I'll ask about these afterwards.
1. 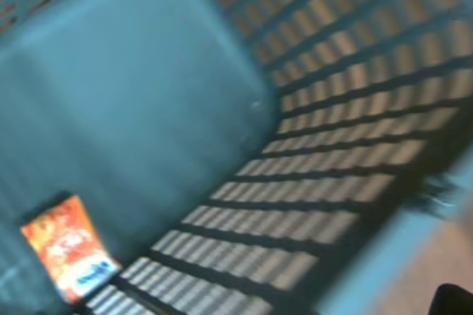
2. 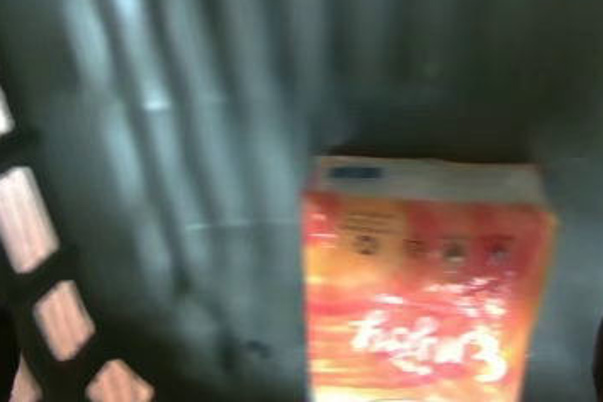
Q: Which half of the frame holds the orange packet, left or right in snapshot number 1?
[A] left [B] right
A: A
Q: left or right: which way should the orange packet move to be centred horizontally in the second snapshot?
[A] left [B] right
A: A
